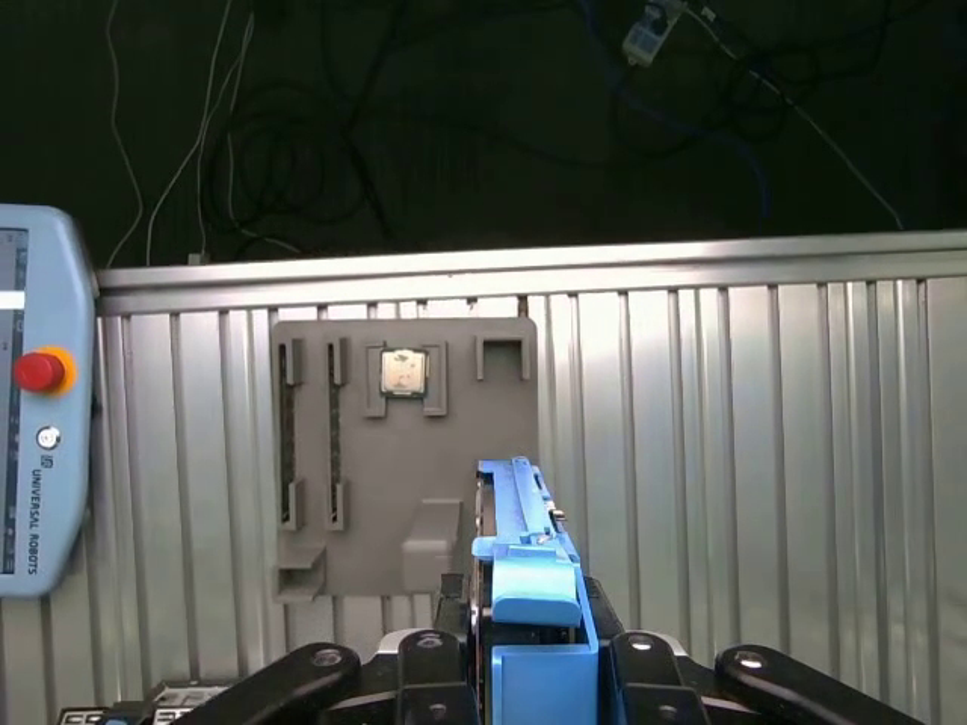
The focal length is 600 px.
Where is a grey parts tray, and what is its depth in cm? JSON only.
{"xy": [390, 408], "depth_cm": 46.5}
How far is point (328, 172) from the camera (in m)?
1.318
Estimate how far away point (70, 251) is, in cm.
44.2
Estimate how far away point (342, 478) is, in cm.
46.5
